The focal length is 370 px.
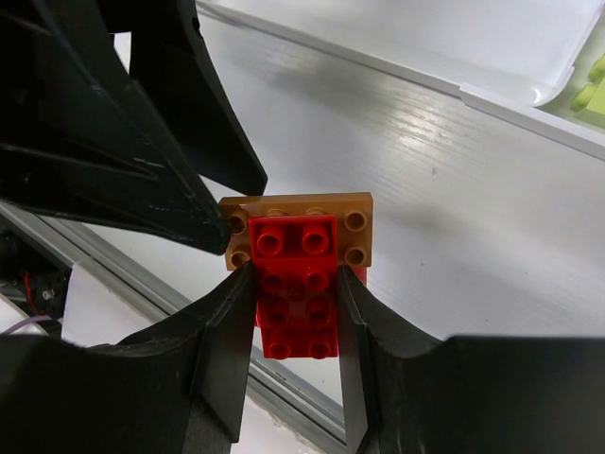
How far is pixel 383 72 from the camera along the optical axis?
245 millimetres

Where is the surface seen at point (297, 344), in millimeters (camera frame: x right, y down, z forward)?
(-6, 49, 152)

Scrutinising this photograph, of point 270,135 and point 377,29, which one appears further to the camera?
point 270,135

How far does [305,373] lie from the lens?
305 mm

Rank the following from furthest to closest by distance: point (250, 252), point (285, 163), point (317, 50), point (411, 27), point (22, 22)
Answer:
point (285, 163)
point (317, 50)
point (411, 27)
point (250, 252)
point (22, 22)

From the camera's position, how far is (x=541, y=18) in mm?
202

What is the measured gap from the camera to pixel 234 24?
286 millimetres

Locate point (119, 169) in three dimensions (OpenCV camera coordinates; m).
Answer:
(-0.067, -0.019, 0.129)

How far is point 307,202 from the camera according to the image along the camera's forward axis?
14.7 cm

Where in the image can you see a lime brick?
(595, 90)

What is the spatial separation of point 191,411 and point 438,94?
226 millimetres

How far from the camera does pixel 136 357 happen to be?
0.157ft

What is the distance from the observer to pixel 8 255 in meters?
0.42

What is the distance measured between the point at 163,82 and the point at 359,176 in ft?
0.47

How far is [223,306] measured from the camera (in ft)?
0.32

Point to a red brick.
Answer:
(301,313)

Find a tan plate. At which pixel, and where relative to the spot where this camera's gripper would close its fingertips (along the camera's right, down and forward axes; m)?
[358,230], offset (0.025, -0.017, -0.002)

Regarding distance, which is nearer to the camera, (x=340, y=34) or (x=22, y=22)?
(x=22, y=22)

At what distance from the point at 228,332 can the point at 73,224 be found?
1.306 ft

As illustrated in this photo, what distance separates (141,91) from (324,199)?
0.07m
